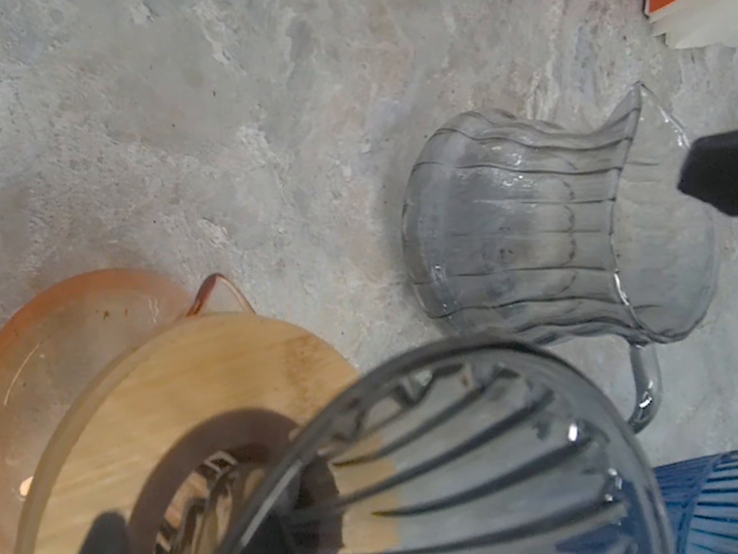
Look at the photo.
Would the spot at x=173, y=331 be farther from the viewpoint than the spot at x=734, y=406? (yes/no) no
I'd like to know the distance between the spot at x=173, y=331 and the spot at x=734, y=406. Answer in centimetres. No need to be exact. Somewhere around 49 centimeters.
Give me the range from the camera to the spot at x=238, y=107. Answer in centimetres. No need to be exact. Its depth is about 27 centimeters.
